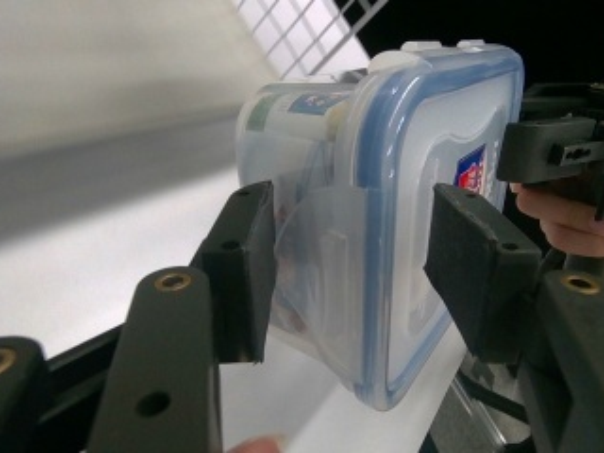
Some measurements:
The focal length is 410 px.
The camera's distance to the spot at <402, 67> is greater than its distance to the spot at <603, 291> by 1.3 inches.
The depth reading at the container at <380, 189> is 3.8 inches.
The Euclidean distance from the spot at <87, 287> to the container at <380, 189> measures 7.0 inches.
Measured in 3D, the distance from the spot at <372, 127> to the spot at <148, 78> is 10.0 inches.
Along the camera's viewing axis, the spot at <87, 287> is 8.4 inches out.
